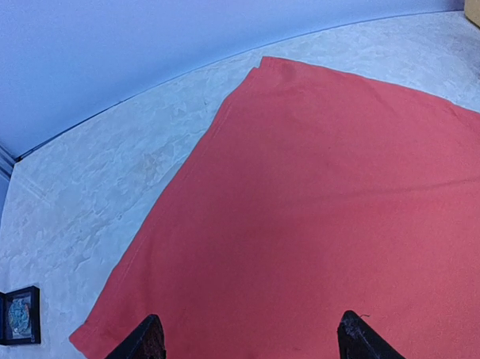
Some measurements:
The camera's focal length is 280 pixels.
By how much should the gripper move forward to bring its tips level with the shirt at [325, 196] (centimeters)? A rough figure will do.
16 cm
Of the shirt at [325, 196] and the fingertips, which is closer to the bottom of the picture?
the fingertips
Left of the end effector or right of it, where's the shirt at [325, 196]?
right
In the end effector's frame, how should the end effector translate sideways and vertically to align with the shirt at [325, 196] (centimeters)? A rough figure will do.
right: 7 cm, down: 3 cm
